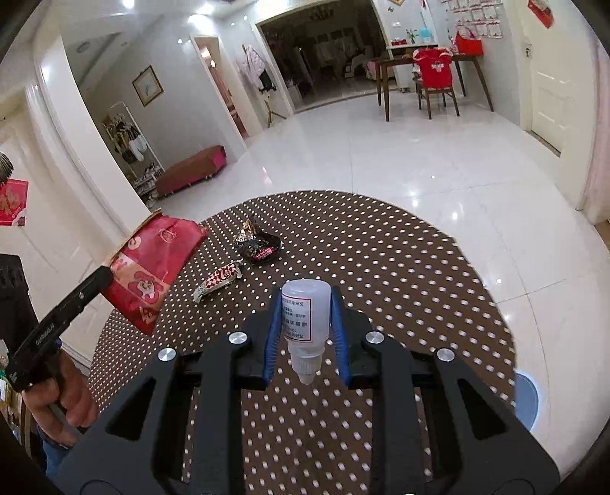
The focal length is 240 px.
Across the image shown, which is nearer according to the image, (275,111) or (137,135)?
(137,135)

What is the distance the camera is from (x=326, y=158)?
2034mm

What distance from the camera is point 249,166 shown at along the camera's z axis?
260.8cm

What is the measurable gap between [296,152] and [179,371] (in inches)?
99.01

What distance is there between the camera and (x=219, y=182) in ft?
8.524

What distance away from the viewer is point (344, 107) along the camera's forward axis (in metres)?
3.311

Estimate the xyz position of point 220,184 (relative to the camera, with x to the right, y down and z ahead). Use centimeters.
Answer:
(-96.2, -58.6, 252.0)

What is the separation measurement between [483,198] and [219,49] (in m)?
4.104

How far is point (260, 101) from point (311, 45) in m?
1.836

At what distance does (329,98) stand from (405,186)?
3.432 m

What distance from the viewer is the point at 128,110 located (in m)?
2.409

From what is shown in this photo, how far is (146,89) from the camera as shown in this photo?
224.8cm

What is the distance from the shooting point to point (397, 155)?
5.547ft

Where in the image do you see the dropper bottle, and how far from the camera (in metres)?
(305, 308), 0.107 metres

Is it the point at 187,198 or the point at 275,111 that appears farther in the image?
the point at 275,111

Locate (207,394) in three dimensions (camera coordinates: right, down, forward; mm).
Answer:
(-28, 45, 51)

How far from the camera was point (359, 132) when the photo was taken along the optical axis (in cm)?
229.2

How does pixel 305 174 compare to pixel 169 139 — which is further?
pixel 169 139
